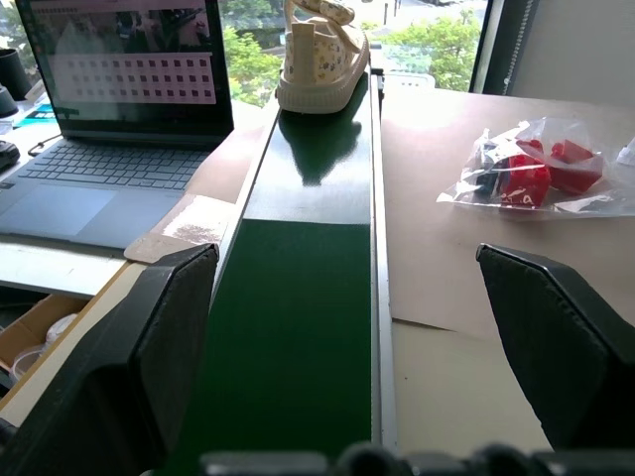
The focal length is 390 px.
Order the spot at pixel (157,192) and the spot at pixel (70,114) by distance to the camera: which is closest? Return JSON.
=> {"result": "spot at pixel (157,192)"}
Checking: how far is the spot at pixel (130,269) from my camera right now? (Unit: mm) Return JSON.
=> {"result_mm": 293}
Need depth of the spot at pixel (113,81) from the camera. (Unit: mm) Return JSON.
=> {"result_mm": 552}
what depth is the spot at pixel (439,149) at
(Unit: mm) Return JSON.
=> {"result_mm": 405}
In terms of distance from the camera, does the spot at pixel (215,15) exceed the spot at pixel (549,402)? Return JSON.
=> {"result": true}
